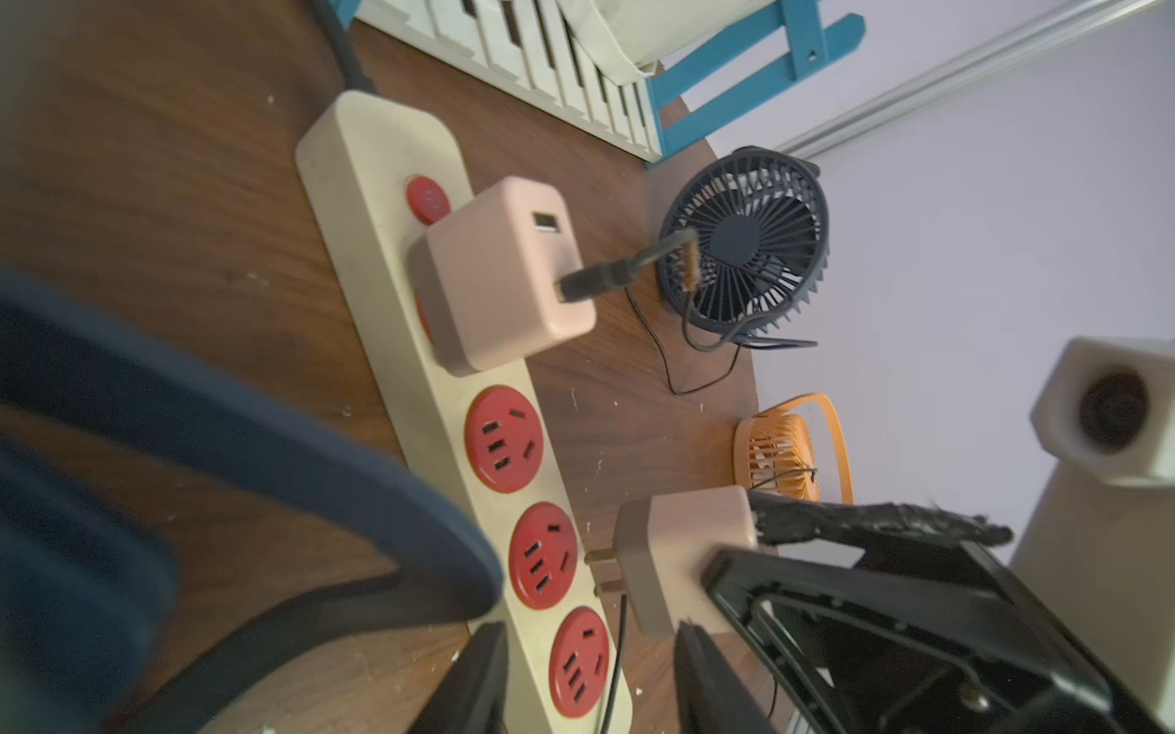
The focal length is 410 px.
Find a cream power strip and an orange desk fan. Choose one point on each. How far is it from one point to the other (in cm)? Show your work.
Cream power strip: pixel (373, 144), depth ≈ 13.2 cm
Orange desk fan: pixel (773, 439), depth ≈ 44.2 cm
Gap in the image plane ≈ 29.3 cm
Depth gap = 44.2 - 13.2 = 31.0 cm
Total distance = √(gap in the image plane² + depth gap²) = √(29.3² + 31.0²) = 42.7 cm
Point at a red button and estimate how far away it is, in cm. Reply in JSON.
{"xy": [426, 194], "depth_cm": 14.3}
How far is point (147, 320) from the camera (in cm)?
10.8
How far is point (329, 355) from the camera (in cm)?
14.2
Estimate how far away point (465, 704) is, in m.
0.07
